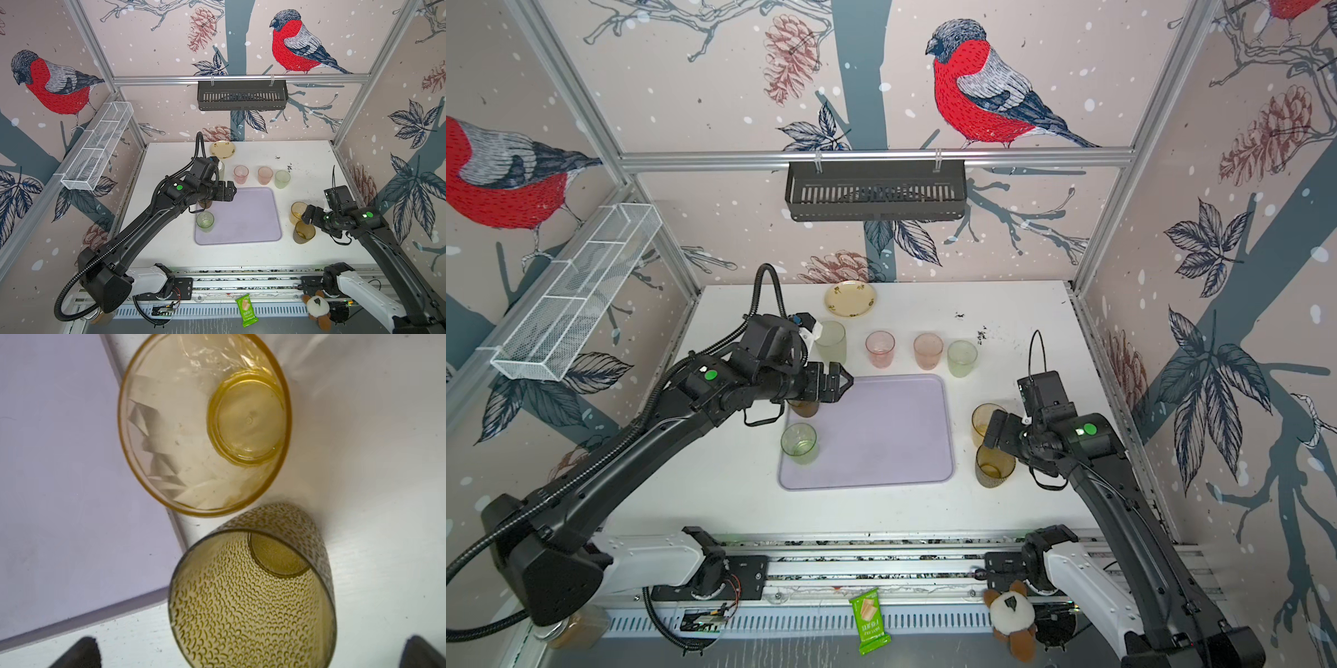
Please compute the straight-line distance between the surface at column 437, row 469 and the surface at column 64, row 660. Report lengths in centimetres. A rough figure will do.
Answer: 21 cm.
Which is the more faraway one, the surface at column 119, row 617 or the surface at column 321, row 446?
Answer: The surface at column 119, row 617.
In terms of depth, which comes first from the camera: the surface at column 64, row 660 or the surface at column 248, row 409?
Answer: The surface at column 64, row 660.
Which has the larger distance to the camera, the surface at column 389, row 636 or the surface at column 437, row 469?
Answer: The surface at column 389, row 636.
